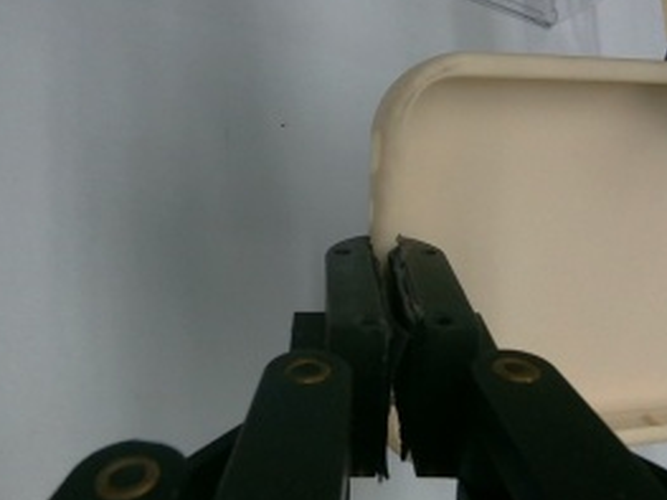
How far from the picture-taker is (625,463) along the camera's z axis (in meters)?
0.052

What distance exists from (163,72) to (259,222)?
0.060 metres

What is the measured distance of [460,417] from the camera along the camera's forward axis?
0.073m

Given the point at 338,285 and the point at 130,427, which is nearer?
the point at 338,285

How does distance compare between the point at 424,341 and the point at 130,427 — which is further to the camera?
the point at 130,427

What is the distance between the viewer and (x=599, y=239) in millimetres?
101

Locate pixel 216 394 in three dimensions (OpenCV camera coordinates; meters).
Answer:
(-0.038, 0.047, 0.178)

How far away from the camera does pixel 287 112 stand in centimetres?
20.6

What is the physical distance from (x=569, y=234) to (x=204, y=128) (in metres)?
0.131

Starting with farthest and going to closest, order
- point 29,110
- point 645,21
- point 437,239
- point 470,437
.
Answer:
point 645,21 > point 29,110 > point 437,239 > point 470,437

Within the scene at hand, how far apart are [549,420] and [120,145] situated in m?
0.155

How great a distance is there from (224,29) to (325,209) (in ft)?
0.245

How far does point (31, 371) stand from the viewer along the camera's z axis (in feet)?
0.502

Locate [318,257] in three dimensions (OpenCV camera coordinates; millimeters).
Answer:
(-6, 3, 203)

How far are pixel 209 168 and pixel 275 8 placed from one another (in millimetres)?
71

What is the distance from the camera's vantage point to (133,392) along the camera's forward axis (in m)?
0.165

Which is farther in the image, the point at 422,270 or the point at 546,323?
the point at 546,323

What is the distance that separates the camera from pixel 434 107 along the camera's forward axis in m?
0.090

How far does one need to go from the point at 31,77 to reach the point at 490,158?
0.465 ft

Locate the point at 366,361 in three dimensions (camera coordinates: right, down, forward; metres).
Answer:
(0.004, 0.014, 0.072)

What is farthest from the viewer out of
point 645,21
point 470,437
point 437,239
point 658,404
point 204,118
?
point 645,21

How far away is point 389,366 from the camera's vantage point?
7.4 centimetres

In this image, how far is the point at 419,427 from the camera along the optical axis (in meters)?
0.074
